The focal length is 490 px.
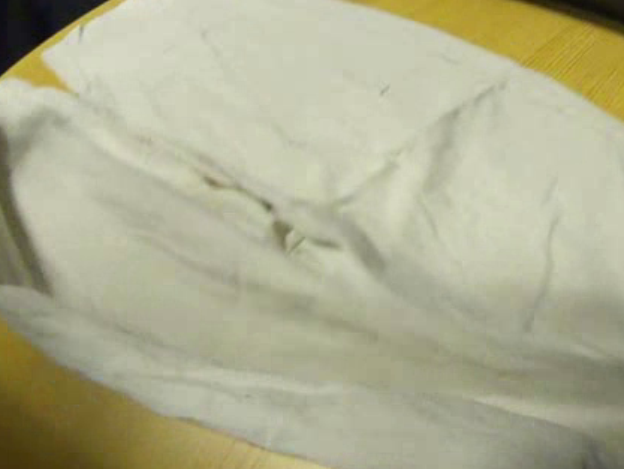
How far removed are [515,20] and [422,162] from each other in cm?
21.6

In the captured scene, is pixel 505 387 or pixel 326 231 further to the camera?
pixel 326 231

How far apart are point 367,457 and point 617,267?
0.162m

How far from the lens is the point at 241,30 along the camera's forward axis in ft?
1.346

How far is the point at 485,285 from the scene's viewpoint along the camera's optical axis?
0.212 m

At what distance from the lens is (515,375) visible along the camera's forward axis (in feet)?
0.607

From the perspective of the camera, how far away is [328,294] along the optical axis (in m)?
0.228

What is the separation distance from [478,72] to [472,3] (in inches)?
5.31

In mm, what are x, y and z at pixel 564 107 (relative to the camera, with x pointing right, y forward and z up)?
(161, 281, 103)

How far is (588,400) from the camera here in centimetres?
16.7

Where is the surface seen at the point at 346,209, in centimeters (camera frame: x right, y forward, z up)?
(1.8, 25.8, 1.5)

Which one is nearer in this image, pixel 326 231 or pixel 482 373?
pixel 482 373

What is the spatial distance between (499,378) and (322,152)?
0.178 meters

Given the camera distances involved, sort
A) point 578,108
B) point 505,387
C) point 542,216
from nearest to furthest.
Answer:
point 505,387 < point 542,216 < point 578,108

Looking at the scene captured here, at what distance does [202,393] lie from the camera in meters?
0.218

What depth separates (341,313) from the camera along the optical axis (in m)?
0.222

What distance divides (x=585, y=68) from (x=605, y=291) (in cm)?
22.2

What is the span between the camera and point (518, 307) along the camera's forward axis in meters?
0.202

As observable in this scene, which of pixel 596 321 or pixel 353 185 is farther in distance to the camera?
pixel 353 185

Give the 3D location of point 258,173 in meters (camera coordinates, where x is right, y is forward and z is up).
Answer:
(-0.035, 0.288, 0.040)

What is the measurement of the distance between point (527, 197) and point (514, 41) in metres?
0.190

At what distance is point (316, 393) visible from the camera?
8.06 inches

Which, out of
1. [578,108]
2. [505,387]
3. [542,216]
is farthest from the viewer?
[578,108]
